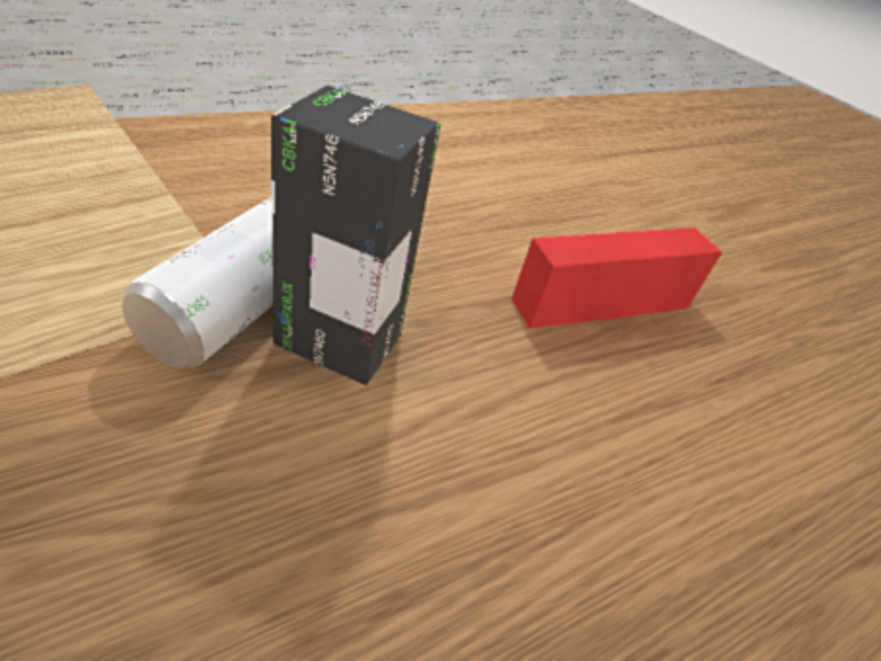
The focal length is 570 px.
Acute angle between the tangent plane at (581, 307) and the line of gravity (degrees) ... 0
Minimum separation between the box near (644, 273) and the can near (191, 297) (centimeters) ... 11.8
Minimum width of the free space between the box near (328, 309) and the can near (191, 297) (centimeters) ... 0.5
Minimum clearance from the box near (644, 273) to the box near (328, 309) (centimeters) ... 8.6
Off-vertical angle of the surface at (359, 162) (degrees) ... 0
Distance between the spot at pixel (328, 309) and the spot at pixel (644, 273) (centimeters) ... 21.0
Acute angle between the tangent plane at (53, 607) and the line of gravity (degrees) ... 90
